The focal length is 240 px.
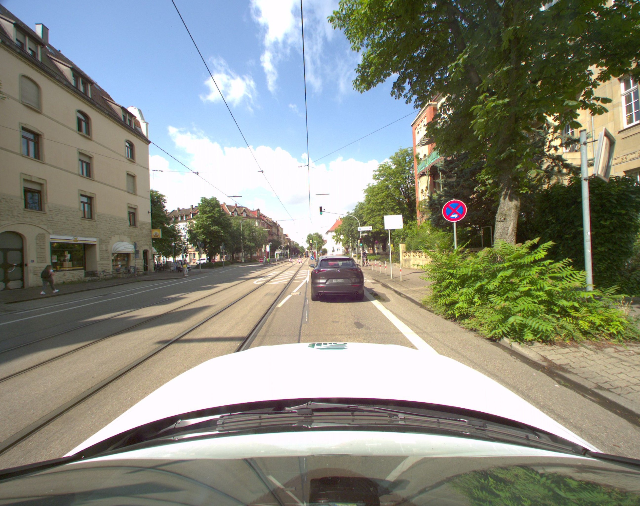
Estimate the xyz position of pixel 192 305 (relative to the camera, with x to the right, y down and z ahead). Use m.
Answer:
(-4.29, 1.74, 7.77)

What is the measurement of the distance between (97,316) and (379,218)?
2922 cm

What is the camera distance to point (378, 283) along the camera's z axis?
1271cm

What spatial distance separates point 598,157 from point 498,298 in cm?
260

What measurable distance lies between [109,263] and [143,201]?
8459 mm

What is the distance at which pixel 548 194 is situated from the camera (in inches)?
279

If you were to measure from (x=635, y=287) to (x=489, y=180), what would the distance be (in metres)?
5.05

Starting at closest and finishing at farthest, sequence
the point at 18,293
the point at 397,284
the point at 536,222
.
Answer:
the point at 536,222 → the point at 397,284 → the point at 18,293

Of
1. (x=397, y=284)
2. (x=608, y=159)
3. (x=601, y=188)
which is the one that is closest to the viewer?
(x=608, y=159)

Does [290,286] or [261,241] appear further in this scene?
[261,241]

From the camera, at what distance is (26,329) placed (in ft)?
20.0

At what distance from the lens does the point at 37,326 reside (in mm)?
6256

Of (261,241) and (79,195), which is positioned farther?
(261,241)

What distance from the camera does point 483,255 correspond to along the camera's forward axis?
4960mm

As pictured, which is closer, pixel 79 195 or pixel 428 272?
pixel 428 272

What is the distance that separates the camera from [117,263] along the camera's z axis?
23147mm

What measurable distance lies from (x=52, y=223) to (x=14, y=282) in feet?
14.7

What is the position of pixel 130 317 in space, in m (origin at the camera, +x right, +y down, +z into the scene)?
(-5.28, 1.77, 6.51)

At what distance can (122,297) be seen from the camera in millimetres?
11481

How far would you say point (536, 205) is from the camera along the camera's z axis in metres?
7.40

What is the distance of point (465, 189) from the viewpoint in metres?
9.73

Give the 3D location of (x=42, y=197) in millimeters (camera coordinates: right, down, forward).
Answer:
(-19685, -3763, 16735)

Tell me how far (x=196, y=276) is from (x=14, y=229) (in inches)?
467
